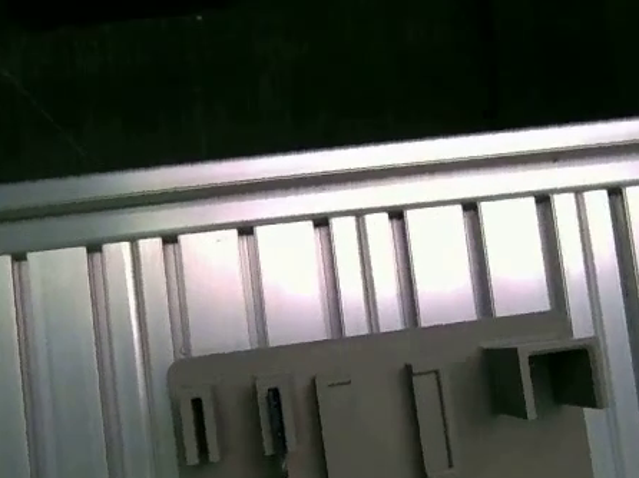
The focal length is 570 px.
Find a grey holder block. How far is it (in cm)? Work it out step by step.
Pixel: (558, 372)
Edge pixels: (490, 385), (602, 368)
Size in the image = sqrt((602 - 490)**2 + (385 - 368)**2) = 113 px
Actual size ~ 5.0 cm
Distance = focal length * actual size / size in the image = 570 * 5.0 / 113 = 25.2 cm
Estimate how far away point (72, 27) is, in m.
1.115
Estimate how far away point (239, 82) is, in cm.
110.7
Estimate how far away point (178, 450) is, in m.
0.281
